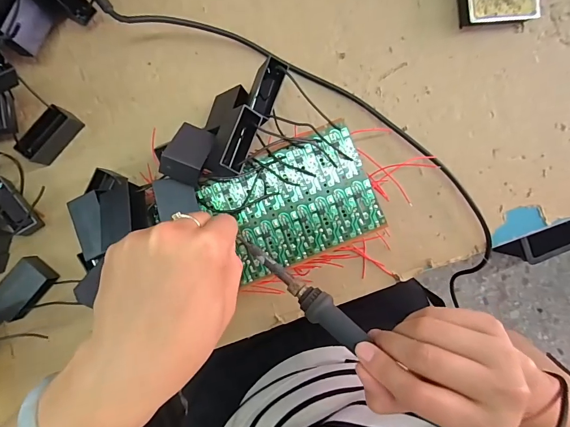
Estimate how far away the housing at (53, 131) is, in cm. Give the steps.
Endpoints: (70, 112), (28, 159)
Physical size ~ 5.3 cm
Size in the image = sqrt((70 - 28)**2 + (159 - 112)**2) = 63 px
Focal length ~ 350 px
Depth = focal length * physical size / size in the image = 350 * 5.3 / 63 = 29.4 cm
